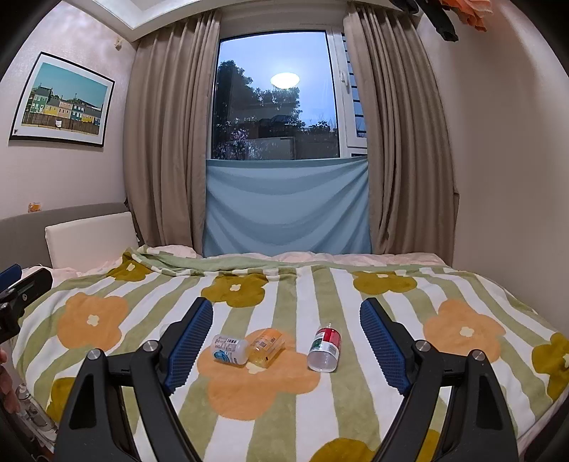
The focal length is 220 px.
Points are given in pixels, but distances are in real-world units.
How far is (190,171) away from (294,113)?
2.563 ft

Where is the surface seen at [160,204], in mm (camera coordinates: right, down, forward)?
(-748, -233, 1156)

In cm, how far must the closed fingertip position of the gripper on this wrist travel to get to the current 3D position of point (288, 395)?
32.9

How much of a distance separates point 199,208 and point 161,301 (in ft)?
2.355

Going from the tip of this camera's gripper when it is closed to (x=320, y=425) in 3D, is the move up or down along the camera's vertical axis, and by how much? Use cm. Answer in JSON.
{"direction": "down", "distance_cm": 26.4}

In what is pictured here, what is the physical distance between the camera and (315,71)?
1.197 m

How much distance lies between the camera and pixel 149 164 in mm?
1150

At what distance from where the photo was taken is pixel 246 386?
363 mm

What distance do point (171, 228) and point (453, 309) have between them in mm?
1387

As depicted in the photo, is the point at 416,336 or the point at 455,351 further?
the point at 416,336

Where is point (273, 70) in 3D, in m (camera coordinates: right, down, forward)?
(-0.079, -1.232, 1.208)

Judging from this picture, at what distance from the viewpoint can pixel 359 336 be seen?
0.508 meters

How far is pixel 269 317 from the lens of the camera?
63.1cm

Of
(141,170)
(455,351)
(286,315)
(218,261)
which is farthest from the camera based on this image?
(141,170)

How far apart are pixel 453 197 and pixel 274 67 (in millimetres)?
1495

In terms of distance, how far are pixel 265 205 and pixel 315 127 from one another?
0.622 m

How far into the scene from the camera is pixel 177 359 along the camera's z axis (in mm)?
71

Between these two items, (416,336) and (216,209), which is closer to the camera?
(416,336)

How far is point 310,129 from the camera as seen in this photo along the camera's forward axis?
129.9 centimetres

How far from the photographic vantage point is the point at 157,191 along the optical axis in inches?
45.02

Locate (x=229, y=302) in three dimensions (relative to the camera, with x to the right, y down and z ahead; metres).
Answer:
(-0.188, 0.204, 0.710)

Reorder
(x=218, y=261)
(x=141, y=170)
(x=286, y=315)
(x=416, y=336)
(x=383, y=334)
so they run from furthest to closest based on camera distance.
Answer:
(x=141, y=170) → (x=218, y=261) → (x=286, y=315) → (x=416, y=336) → (x=383, y=334)

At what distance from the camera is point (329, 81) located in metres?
1.209

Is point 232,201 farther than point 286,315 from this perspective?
Yes

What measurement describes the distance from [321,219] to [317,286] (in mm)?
677

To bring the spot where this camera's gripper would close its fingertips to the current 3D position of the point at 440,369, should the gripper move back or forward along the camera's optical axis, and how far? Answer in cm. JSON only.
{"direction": "back", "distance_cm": 7.2}

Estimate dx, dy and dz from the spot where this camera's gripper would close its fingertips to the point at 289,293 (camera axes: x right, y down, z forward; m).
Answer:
(0.015, 0.142, 0.634)
